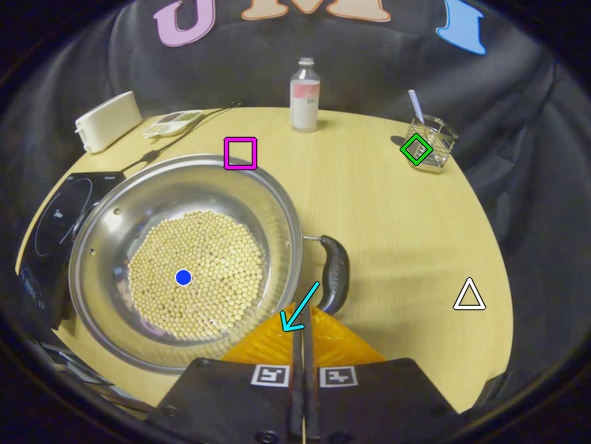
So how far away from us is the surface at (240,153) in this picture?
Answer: ~39.2 cm.
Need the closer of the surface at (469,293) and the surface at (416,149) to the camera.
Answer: The surface at (469,293).
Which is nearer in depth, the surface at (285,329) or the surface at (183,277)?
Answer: The surface at (285,329).
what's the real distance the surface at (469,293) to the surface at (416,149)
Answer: ~29.9 cm.
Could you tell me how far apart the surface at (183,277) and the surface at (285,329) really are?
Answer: ~16.8 cm.
